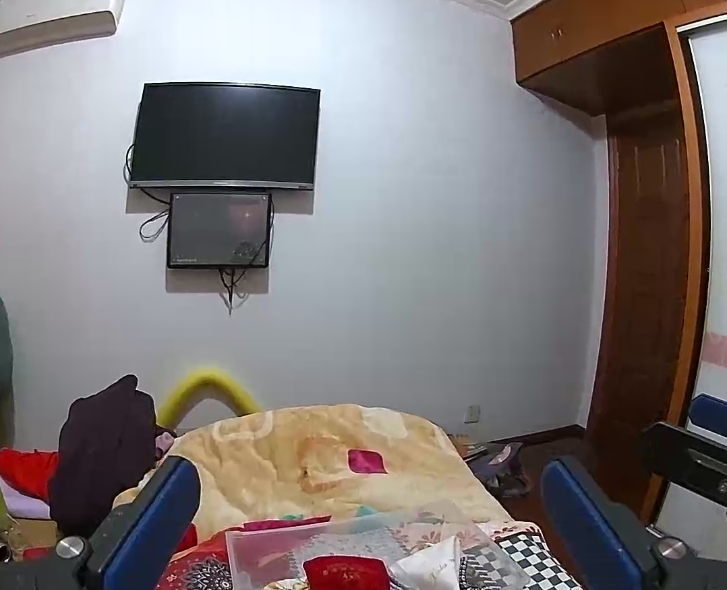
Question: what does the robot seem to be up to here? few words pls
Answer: sorting or packing cloth items

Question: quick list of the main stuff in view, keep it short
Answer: two wall screens, yellow blanket, clear plastic bin, red and white cloths, dark clothing, brown cabinets, gripper jaws

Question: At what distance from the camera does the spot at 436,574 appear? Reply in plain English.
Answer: That's 0.30 m.

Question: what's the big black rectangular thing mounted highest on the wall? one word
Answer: TV

